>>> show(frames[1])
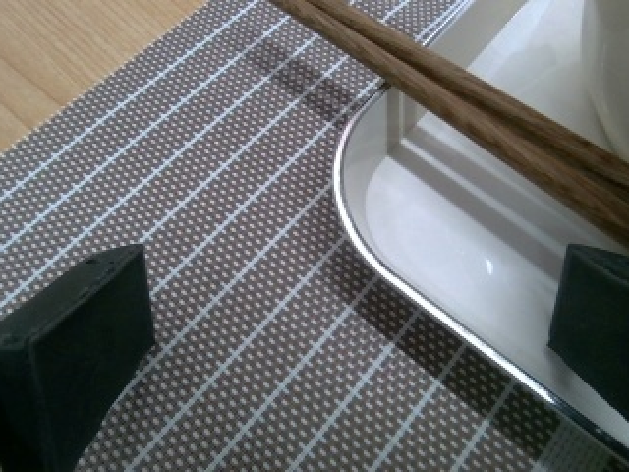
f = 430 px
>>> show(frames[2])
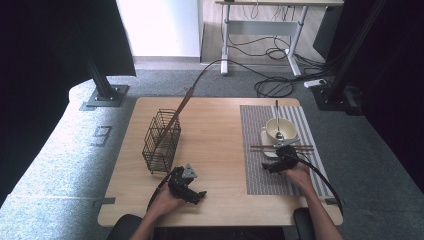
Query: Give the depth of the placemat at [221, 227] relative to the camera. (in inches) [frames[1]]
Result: 4.3
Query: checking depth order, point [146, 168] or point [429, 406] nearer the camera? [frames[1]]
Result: point [429, 406]
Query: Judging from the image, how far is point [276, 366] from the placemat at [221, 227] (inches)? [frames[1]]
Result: 1.5
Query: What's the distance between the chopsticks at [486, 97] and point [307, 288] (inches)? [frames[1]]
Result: 2.4
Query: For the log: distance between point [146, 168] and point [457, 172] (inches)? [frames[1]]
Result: 3.3
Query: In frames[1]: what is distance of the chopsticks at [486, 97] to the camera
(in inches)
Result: 3.7
